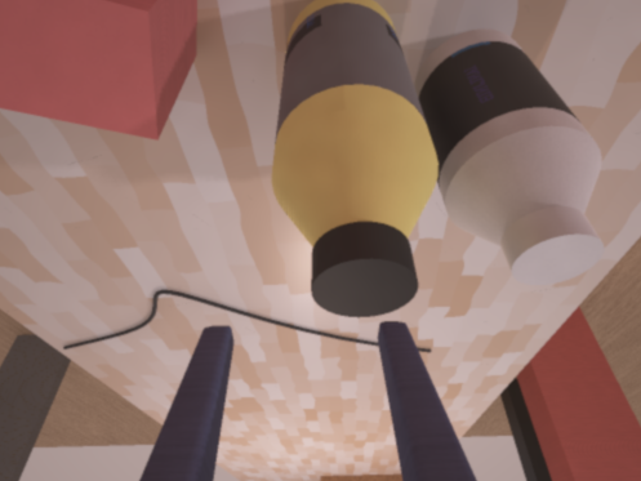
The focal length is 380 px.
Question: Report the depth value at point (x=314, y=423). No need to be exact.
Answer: 29in

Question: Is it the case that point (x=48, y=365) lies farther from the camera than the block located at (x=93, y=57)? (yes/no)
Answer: yes

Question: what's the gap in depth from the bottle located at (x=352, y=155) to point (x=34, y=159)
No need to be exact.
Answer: 6in

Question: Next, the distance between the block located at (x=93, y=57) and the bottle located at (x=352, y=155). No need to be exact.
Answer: 4in

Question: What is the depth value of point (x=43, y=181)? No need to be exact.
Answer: 11in

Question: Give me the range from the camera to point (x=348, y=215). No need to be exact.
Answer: 4in

